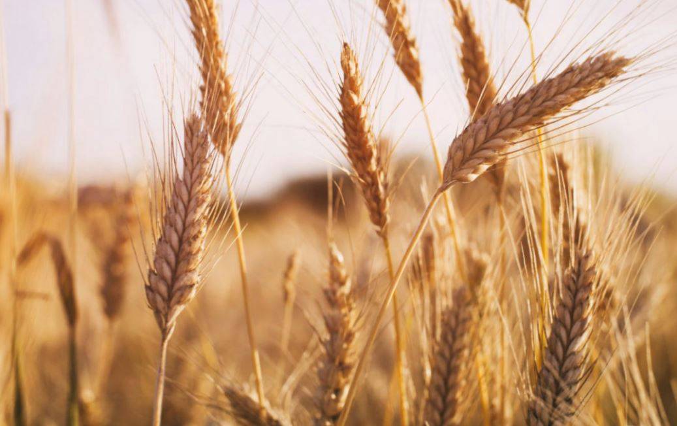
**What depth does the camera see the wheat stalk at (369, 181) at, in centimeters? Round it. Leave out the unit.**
30

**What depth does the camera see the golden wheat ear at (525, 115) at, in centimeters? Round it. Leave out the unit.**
27

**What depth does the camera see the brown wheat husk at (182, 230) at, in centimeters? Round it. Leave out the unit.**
27

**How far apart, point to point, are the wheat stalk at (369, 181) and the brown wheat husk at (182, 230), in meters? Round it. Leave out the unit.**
0.08

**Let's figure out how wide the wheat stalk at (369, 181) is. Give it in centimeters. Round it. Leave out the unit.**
1

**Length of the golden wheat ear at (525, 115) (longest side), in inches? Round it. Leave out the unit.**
3

